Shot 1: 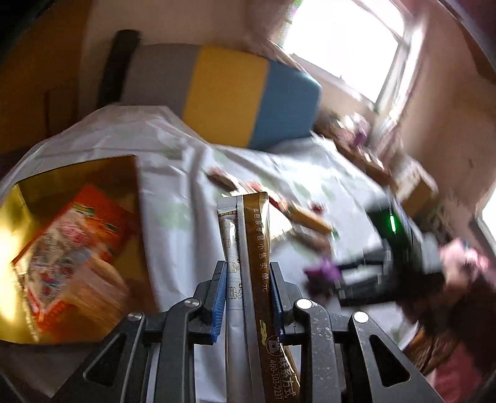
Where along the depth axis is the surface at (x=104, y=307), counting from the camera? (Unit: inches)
4.6in

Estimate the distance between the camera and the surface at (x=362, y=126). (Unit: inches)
44.3in

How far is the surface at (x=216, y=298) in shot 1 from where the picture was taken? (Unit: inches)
3.3in

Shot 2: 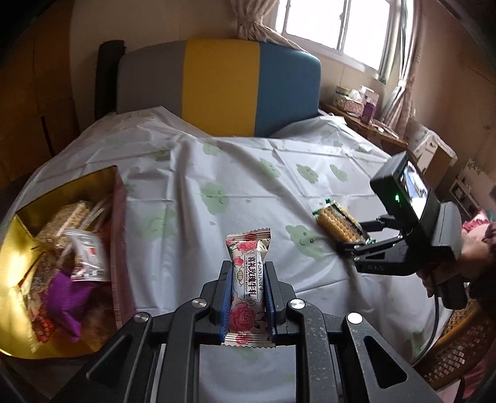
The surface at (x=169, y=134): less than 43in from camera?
yes

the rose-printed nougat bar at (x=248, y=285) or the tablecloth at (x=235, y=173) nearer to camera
the rose-printed nougat bar

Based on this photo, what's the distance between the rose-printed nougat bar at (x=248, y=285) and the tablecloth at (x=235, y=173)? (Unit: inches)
10.5in

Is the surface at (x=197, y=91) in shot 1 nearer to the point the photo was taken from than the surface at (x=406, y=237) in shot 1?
no

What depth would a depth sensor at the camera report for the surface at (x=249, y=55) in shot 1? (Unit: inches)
28.5in

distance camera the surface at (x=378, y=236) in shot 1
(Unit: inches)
16.0in

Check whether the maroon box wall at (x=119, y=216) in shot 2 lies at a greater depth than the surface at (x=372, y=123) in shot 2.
no

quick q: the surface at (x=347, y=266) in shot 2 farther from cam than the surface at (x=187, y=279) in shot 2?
yes

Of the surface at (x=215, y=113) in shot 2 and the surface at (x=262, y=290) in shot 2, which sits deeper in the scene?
the surface at (x=215, y=113) in shot 2

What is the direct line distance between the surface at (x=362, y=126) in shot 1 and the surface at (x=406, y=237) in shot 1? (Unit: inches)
55.7in

